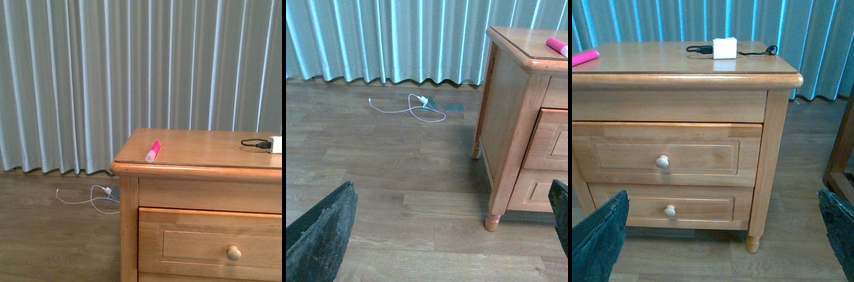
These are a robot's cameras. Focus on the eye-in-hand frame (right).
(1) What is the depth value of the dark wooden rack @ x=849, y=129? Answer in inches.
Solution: 30.7
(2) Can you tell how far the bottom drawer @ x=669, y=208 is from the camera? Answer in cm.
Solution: 52.5
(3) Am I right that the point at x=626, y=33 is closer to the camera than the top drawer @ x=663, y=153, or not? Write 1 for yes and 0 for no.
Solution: 0
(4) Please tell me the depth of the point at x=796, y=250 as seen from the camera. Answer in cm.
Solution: 64.5
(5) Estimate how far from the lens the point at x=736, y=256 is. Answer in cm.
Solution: 62.7
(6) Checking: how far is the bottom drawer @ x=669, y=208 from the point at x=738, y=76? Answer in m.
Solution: 0.327
